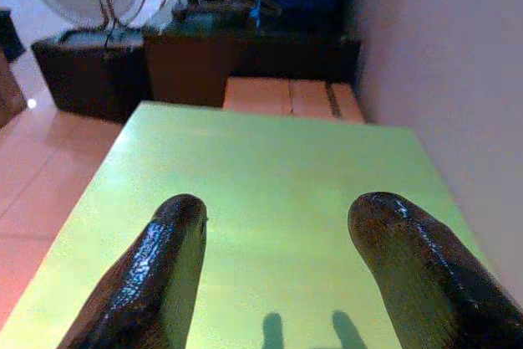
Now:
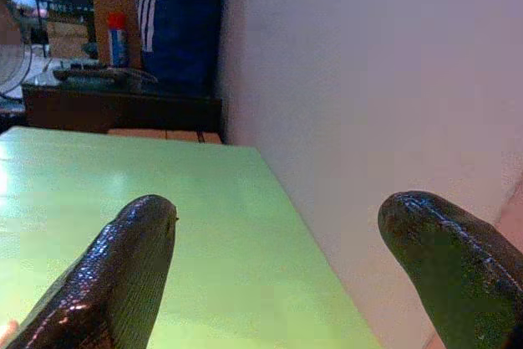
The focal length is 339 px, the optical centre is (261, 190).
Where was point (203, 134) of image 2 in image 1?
[332, 85]
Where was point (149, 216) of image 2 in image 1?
on the gripper
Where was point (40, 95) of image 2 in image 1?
[159, 41]
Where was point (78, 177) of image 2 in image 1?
[208, 189]
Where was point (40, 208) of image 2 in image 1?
hidden
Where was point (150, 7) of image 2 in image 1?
out of view
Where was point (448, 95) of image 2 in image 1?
out of view
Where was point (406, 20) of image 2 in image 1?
out of view
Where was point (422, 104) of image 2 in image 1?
out of view
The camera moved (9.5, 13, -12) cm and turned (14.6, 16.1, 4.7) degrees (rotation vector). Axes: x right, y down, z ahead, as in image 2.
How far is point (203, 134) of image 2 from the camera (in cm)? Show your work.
Same point in image 1: (332, 85)
Lens distortion: small
With the camera's turn undone = (332, 85) rotated by (-14.6, -16.1, -4.7) degrees = (229, 175)
Parallax in y = 175 − 134 = 41 px
Pixels from centre = 175 − 190 = -15 px
Depth = (focal length × move down − pixels from centre × move ahead) ÷ parallax = (339 × 13 − (-15) × (-12)) ÷ 41 = (4407 − 180) ÷ 41 = 4227 ÷ 41 = 103.1 cm
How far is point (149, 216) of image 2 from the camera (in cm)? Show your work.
Same point in image 1: it moves with the camera, so can't triangulate
Depth by eye ≈ 8.5 cm
